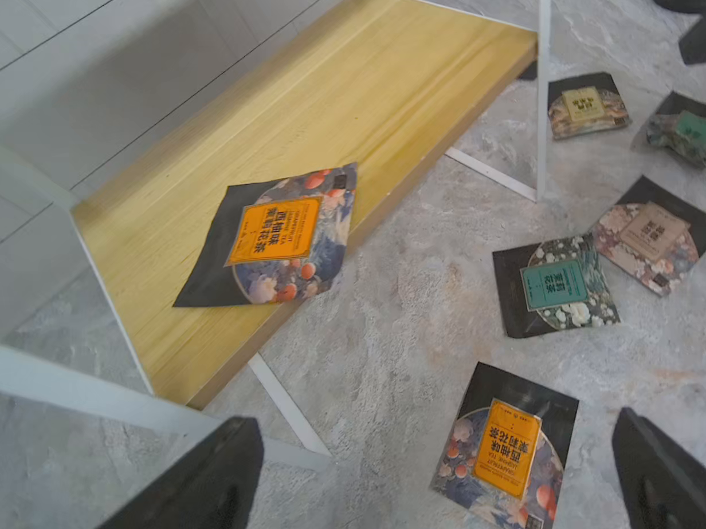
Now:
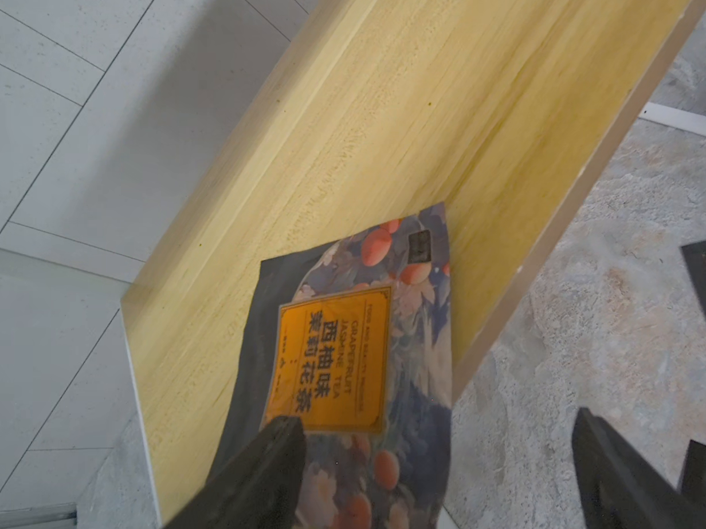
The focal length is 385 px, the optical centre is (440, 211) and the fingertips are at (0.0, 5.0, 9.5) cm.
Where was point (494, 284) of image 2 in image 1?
[375, 199]
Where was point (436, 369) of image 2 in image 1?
[340, 231]
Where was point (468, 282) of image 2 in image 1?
[362, 198]
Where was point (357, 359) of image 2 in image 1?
[297, 227]
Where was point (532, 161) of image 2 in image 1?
[408, 150]
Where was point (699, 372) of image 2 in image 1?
[489, 323]
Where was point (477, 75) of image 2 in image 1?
[385, 110]
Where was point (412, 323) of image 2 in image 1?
[331, 213]
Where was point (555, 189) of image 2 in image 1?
[410, 163]
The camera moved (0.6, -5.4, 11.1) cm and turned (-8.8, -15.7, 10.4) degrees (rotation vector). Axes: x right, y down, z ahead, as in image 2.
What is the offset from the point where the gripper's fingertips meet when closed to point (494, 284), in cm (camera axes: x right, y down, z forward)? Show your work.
Same point in image 1: (375, 199)
Lens distortion: small
Corrected for the turn = (375, 199) rotated by (8.8, 15.7, -10.4) degrees = (474, 142)
Shift in y = 142 − 284 = -142 px
Pixels from centre = 142 − 211 = -69 px
Depth = (focal length × move down − pixels from centre × move ahead) / shift = (385 × (-5.4) − (-69) × 11.1) / (-142) = (-2079 − (-765.9)) / (-142) = -1313.1 / (-142) = 9.2 cm
Right of the camera = (x − centre x) × depth / focal length = (494 − 440) × 9.2 / 385 = 1.3 cm
Down from the camera = (y − centre y) × depth / focal length = (284 − 211) × 9.2 / 385 = 1.7 cm
Offset = (right, down, depth) − fingertips = (1.3, 1.7, 9.2) − (0.0, 5.0, 9.5) = (1.3, -3.3, -0.3) cm
Would the fingertips close on that exact spot? no
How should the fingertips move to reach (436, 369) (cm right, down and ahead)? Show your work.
Same point in image 1: (340, 231)
Lens distortion: small
Corrected for the turn = (340, 231) rotated by (8.8, 15.7, -10.4) degrees = (447, 180)
Shift in y = 180 − 369 = -189 px
Pixels from centre = 180 − 211 = -31 px
Depth = (focal length × move down − pixels from centre × move ahead) / shift = (385 × (-5.4) − (-31) × 11.1) / (-189) = (-2079 − (-344.1)) / (-189) = -1734.9 / (-189) = 9.2 cm
Right of the camera ≈ -0.1 cm
Down from the camera ≈ 3.5 cm
Offset = (right, down, depth) − fingertips = (-0.1, 3.5, 9.2) − (0.0, 5.0, 9.5) = (-0.1, -1.5, -0.3) cm
Would the fingertips close on that exact spot? maybe
